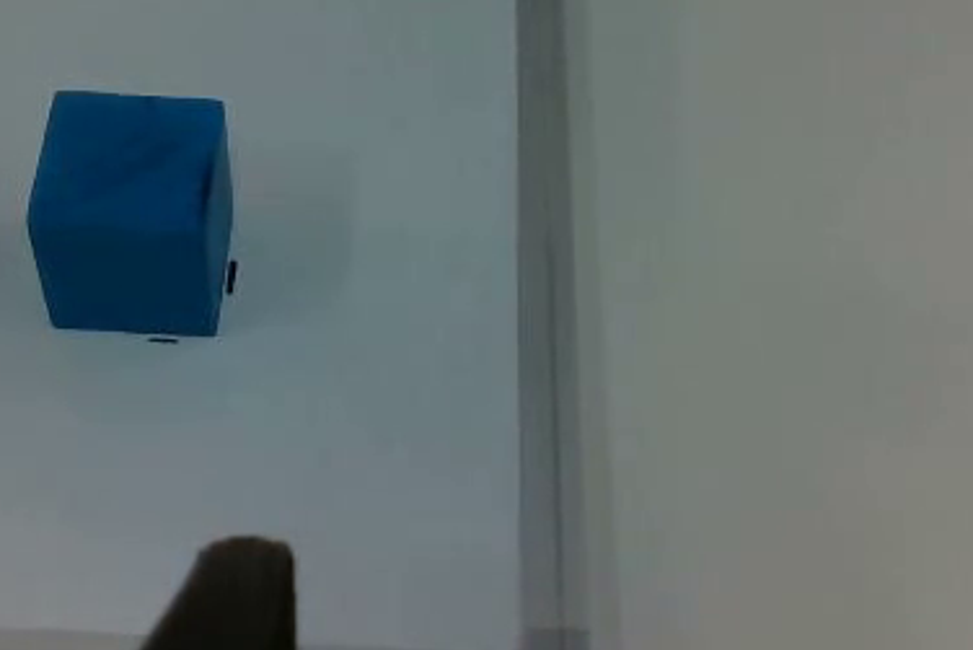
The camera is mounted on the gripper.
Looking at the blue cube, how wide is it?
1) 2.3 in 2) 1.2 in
1
